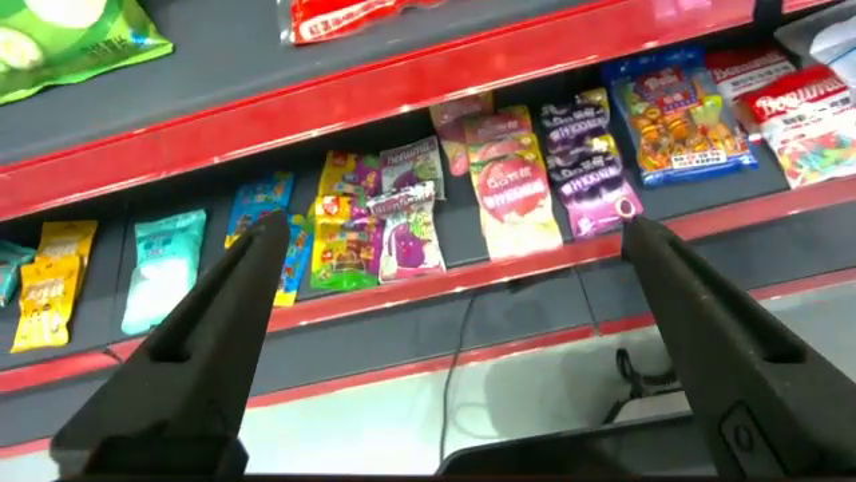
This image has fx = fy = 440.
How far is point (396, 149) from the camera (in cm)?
76.2
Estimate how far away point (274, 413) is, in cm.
106.4
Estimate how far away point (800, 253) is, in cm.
97.4
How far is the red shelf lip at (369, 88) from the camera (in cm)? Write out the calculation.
Real size ≈ 3.7 cm
Edge pixels: (364, 66), (377, 118)
Size in the image = √((377 - 364)² + (118 - 66)²) = 54 px
Depth = focal length × real size / size in the image = 440 × 3.7 / 54 = 30.1 cm
